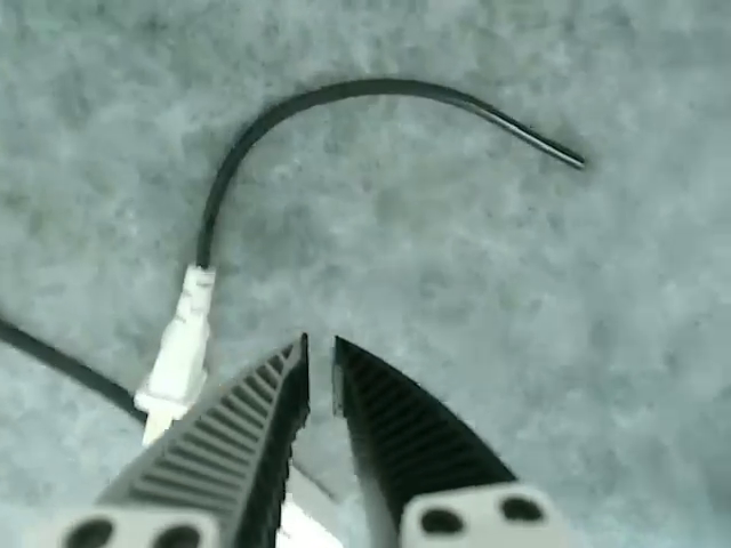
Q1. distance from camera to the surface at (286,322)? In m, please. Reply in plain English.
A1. About 0.148 m.

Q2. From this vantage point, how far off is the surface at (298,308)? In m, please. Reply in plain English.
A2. Approximately 0.146 m.

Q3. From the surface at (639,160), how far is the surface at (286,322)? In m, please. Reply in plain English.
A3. Around 0.103 m, point to point.

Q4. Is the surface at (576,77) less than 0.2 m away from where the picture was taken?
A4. Yes

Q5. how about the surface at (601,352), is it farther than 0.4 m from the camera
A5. No

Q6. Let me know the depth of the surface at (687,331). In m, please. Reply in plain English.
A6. Maybe 0.161 m.

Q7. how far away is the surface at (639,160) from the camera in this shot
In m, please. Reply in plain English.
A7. Its depth is about 0.134 m.

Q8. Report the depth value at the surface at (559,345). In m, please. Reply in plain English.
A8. Somewhere near 0.160 m.

